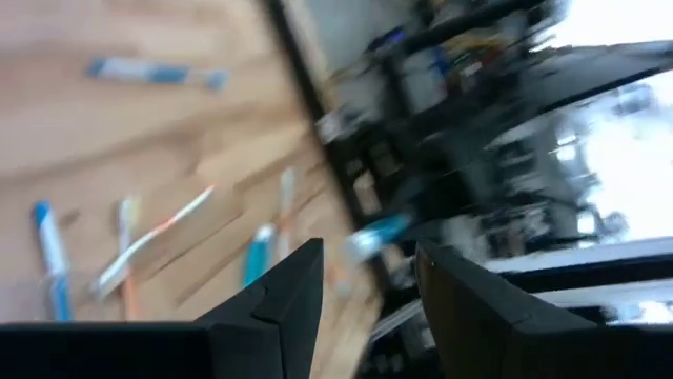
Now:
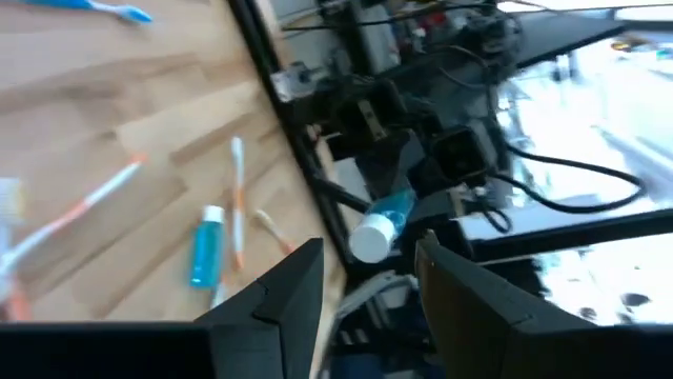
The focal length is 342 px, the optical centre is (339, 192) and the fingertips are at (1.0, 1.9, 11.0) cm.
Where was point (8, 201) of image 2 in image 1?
[129, 213]
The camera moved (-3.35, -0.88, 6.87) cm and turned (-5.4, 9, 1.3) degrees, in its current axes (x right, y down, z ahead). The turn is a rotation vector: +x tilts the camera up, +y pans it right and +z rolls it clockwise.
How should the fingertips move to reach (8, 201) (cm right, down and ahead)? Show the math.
Same point in image 1: (129, 213)
Lens distortion: small
With the camera's turn undone = (129, 213) rotated by (5.4, -9, -1.3) degrees = (47, 187)
Disparity in x = 47 - 8 = 39 px
Pixels from centre = 47 - 339 = -292 px
Depth = (focal length × move right - pixels from centre × move ahead) / disparity = (342 × (-3.35) - (-292) × 6.87) / 39 = (-1145.7 - (-2006.04)) / 39 = 860.34 / 39 = 22.1 cm
Right of the camera ≈ -21.7 cm
Down from the camera ≈ 0.6 cm
From the fingertips = (right, down, depth) - fingertips = (-21.7, 0.6, 22.1) - (1.0, 1.9, 11.0) = (-22.7, -1.3, 11.1) cm
If I closed now, would that point be between the fingertips? no
